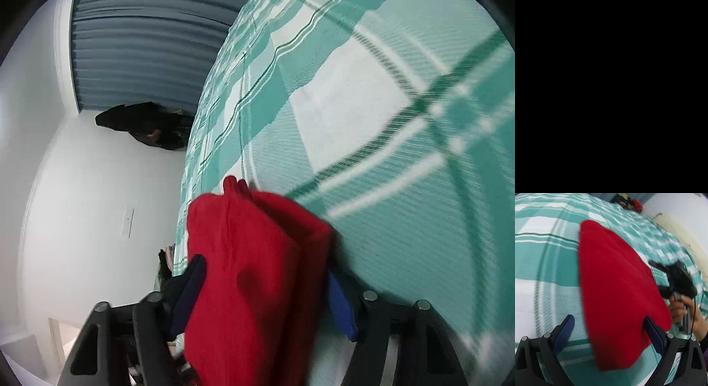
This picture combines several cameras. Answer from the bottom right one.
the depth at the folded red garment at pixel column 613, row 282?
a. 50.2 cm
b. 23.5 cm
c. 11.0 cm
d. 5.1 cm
c
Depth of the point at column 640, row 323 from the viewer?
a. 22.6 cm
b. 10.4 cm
b
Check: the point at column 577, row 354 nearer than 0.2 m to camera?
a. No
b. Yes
b
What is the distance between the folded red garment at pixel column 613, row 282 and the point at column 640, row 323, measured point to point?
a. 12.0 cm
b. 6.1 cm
b
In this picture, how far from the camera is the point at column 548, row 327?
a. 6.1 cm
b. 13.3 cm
a
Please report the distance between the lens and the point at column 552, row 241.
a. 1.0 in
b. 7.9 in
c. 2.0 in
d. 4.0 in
d
